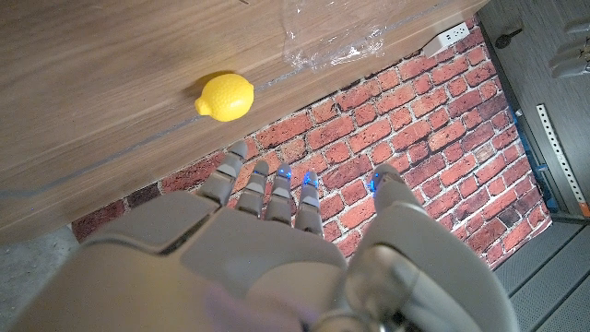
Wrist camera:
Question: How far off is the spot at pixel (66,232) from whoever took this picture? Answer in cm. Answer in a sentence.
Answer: From the viewpoint of this photo, the spot at pixel (66,232) is 55.1 centimetres away.

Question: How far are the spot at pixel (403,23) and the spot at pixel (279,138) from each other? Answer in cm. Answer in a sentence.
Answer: The 3D distance between the spot at pixel (403,23) and the spot at pixel (279,138) comes to 41.6 centimetres.

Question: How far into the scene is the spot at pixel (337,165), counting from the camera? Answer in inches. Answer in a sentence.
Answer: Looking through the camera, the spot at pixel (337,165) is about 27.3 inches away.

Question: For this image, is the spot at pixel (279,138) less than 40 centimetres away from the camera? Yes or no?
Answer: No

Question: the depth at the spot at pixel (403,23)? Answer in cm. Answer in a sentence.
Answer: Measured from the camera, the spot at pixel (403,23) is 47.2 centimetres away.

